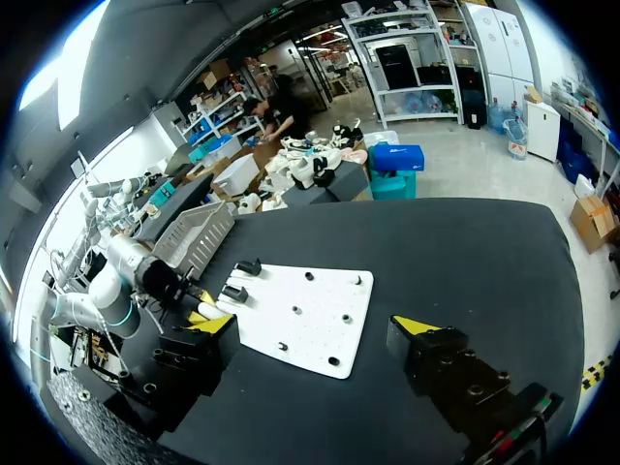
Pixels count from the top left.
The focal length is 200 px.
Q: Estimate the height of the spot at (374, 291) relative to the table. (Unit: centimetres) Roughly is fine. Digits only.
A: 0
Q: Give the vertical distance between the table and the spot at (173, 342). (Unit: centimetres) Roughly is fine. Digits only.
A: 22
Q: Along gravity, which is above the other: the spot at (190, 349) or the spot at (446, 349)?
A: spot at (190, 349)
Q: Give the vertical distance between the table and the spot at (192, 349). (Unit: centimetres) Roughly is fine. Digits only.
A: 22
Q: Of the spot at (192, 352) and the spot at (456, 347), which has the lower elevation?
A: spot at (456, 347)
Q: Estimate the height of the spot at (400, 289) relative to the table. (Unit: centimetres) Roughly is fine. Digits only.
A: 0
